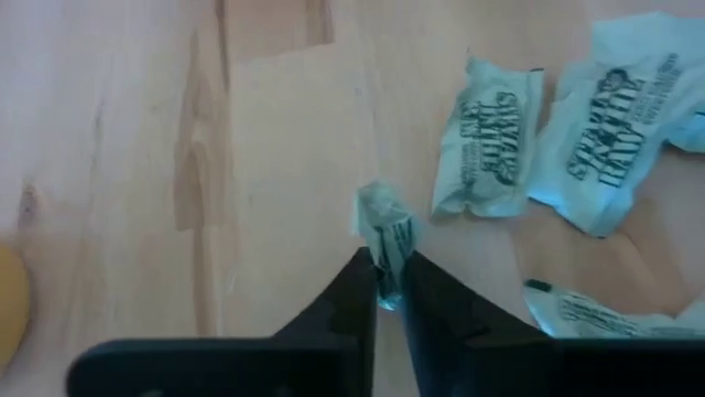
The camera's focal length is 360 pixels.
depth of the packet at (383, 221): 104mm
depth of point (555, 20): 126mm
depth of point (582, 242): 106mm
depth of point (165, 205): 128mm
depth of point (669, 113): 86mm
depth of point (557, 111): 106mm
